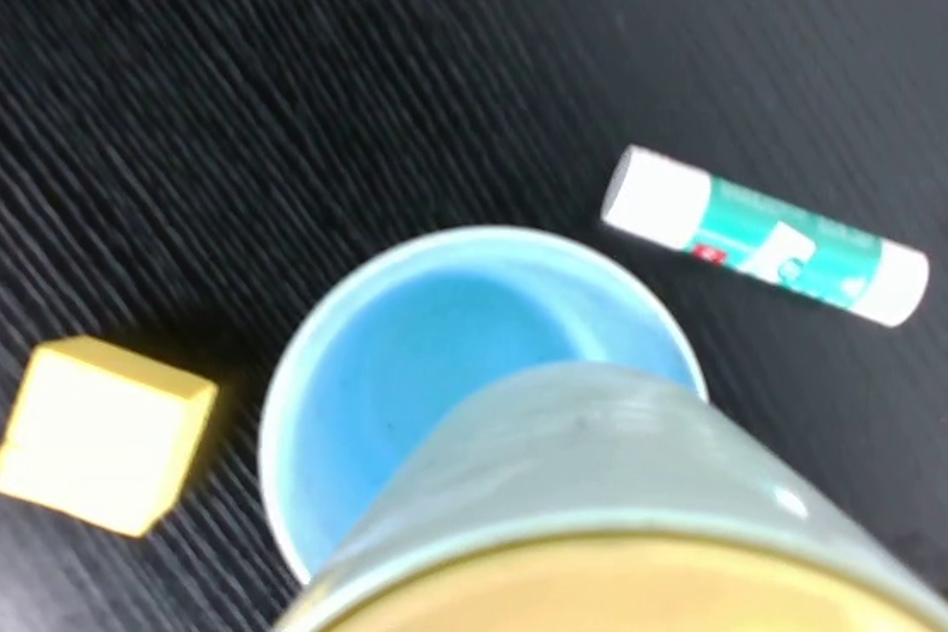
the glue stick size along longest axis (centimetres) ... 9
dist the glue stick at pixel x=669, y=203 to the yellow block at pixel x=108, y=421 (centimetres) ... 15
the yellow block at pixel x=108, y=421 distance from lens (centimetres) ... 25
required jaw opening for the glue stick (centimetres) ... 2
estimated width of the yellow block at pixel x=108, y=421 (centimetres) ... 4
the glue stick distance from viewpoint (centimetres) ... 27
